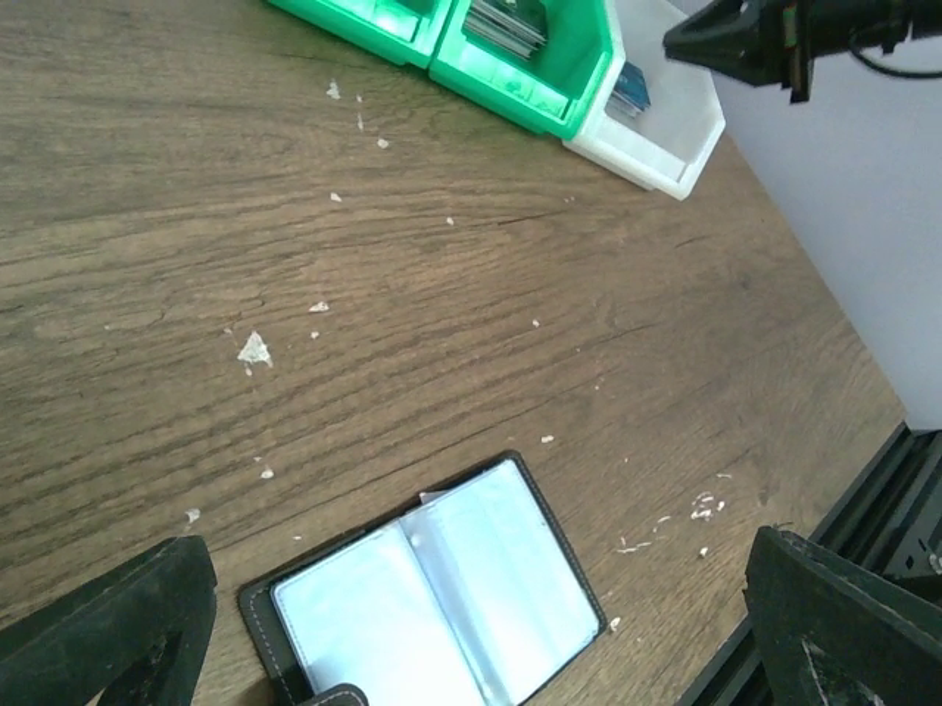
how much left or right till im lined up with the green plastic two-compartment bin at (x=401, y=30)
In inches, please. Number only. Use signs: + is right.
-1.9
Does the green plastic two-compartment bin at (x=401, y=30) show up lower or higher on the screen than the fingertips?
higher
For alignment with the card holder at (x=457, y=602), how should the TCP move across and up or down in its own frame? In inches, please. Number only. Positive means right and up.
-0.4, -5.4
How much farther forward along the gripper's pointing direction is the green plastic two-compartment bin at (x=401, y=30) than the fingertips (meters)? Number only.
0.347
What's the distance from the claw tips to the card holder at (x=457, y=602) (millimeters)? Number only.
181
